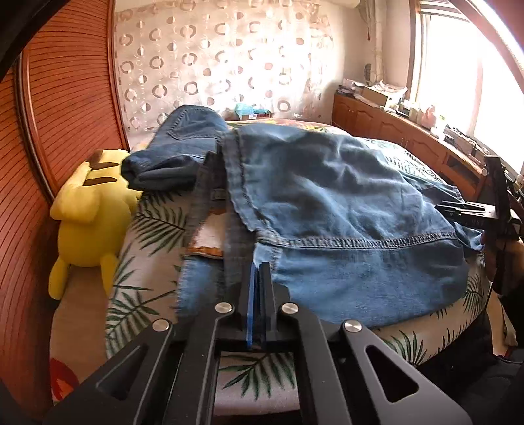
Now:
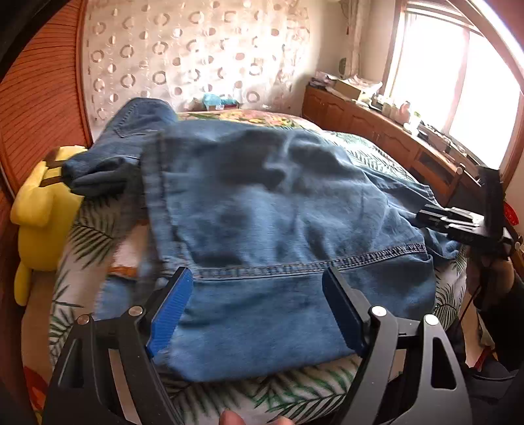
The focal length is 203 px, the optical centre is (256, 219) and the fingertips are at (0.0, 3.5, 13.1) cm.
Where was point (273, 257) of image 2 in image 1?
[341, 234]
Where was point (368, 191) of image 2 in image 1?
[406, 189]
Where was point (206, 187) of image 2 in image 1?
[276, 178]
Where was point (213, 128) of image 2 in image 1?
[278, 129]
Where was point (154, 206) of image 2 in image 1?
[236, 193]
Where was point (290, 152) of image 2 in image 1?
[340, 154]
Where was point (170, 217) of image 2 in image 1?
[250, 202]
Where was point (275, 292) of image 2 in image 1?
[346, 261]
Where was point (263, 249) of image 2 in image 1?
[332, 228]
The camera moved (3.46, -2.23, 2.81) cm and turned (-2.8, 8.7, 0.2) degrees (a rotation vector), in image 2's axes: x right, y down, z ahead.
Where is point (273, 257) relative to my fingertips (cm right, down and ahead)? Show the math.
Same point in image 1: (341, 234)
Lens distortion: too large to triangulate
Depth ~ 15.2 cm
Right of the camera = (x - centre x) * depth / focal length = (273 - 256) * 15.2 / 203 = 1.3 cm
Down from the camera = (y - centre y) * depth / focal length = (257 - 219) * 15.2 / 203 = 2.8 cm
From the fingertips = (right, down, depth) - fingertips = (1.3, 2.8, 15.2) - (0.0, 3.5, 13.1) = (1.3, -0.7, 2.1) cm
Between the fingers? no
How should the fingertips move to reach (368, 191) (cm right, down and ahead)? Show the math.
Same point in image 1: (406, 189)
Lens distortion: too large to triangulate
Depth ~ 22.2 cm
Right of the camera ~ 13.9 cm
Down from the camera ~ -3.5 cm
From the fingertips = (right, down, depth) - fingertips = (13.9, -3.5, 22.2) - (0.0, 3.5, 13.1) = (13.9, -7.0, 9.1) cm
Between the fingers? no
